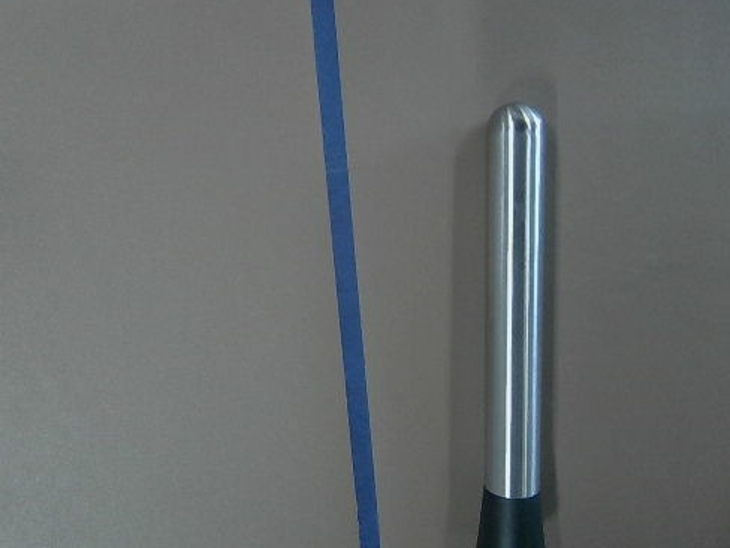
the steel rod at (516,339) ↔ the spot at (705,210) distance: 4.2 inches
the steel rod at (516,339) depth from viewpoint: 12.2 inches
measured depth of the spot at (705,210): 12.8 inches
